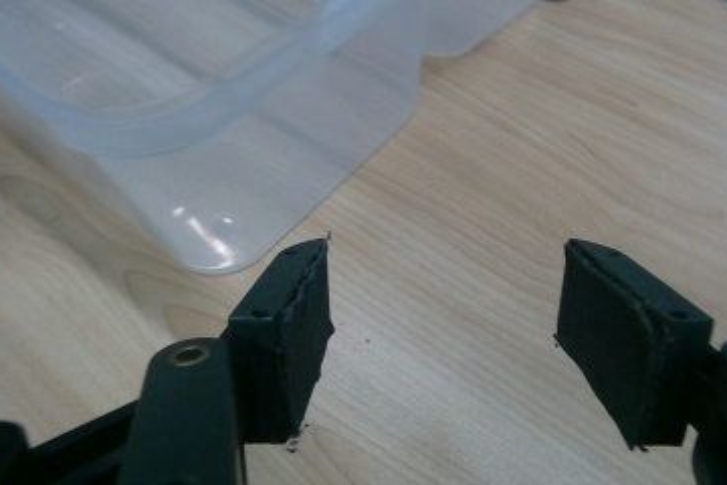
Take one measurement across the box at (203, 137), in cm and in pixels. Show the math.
True span ≈ 20.2 cm
Edge pixels: (31, 137), (386, 137)
Span in pixels = 386 - 31 = 355 px
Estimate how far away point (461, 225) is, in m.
0.23
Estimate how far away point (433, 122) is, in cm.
27.5
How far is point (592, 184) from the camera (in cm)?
25.7
